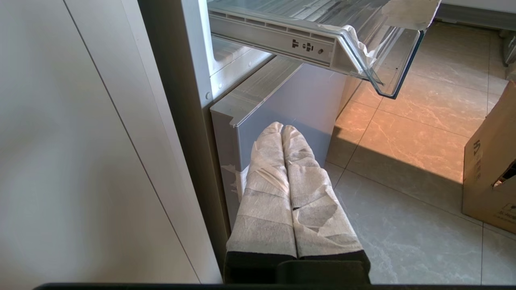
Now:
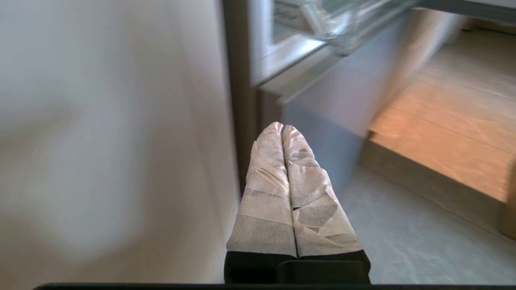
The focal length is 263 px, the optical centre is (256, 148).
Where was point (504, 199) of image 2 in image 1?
[463, 181]
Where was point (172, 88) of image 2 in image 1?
[99, 126]
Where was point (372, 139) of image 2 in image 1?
[339, 135]
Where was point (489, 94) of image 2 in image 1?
[440, 81]
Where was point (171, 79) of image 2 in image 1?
[96, 116]
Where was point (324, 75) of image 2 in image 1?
[280, 88]
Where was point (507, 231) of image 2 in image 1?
[468, 212]
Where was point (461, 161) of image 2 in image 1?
[423, 148]
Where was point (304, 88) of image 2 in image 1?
[259, 104]
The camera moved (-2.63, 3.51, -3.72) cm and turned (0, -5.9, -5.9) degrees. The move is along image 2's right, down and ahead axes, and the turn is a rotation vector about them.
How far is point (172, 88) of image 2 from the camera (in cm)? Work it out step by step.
Match in image 1: (99, 126)
Lens distortion: small
Without the rotation = (99, 126) rotated by (0, 5.9, 5.9) degrees = (137, 113)
Parallax in x = 137 - 172 = -35 px
Pixels from centre = 137 - 256 = -119 px
Depth = (focal length * move right - pixels from centre * move ahead) / parallax = (263 * (-2.63) - (-119) * (-3.72)) / (-35) = (-691.69 - 442.68) / (-35) = -1134.37 / (-35) = 32.4 cm
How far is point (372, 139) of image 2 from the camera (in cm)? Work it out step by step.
Match in image 1: (339, 135)
Lens distortion: small
Without the rotation = (339, 135) rotated by (0, 5.9, 5.9) degrees = (371, 145)
Parallax in y = 145 - 139 = 6 px, too small to triangulate
Estimated depth: about 147.6 cm
